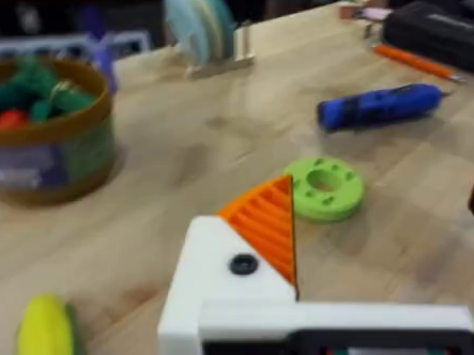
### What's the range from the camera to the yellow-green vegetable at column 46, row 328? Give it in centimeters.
Approximately 25.3cm.

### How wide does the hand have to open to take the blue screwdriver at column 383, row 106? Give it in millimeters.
I'd estimate 48mm.

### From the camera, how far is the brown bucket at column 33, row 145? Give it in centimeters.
32.6cm.

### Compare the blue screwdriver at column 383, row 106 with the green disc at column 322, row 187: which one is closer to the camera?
It's the green disc.

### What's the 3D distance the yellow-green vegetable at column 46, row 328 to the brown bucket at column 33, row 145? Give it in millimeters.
~154mm

